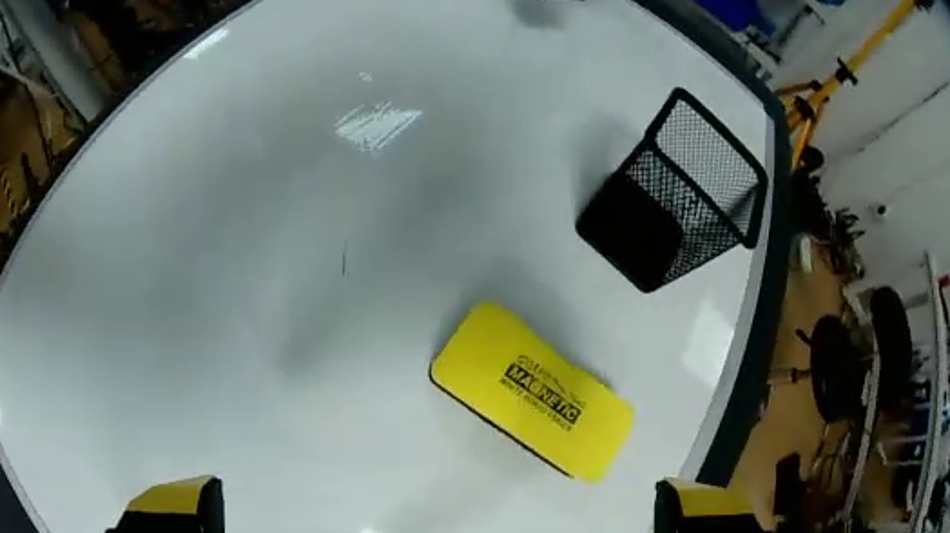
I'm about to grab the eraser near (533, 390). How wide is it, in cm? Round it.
5 cm, roughly.

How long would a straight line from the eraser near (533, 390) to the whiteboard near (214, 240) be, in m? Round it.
Best guess: 0.21 m.

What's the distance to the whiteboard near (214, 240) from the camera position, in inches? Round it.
8 in.

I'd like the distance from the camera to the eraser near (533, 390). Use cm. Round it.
Depth: 18 cm.

